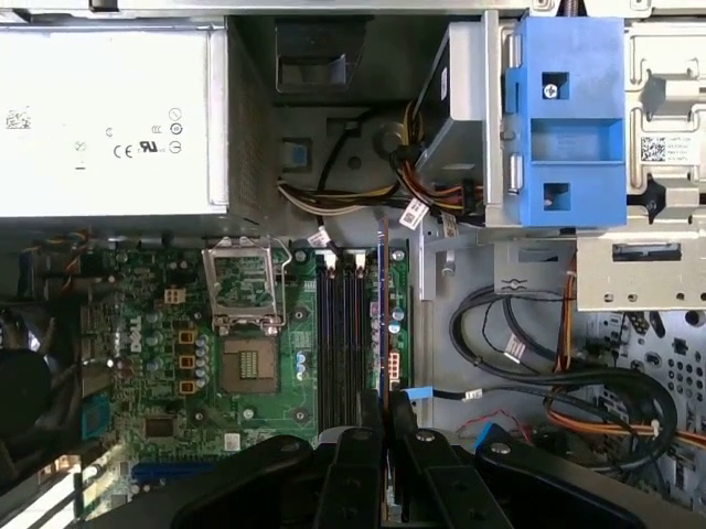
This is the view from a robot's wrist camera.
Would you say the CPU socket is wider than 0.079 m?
No.

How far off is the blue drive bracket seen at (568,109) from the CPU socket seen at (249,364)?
0.258 m.

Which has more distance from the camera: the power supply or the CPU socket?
The CPU socket.

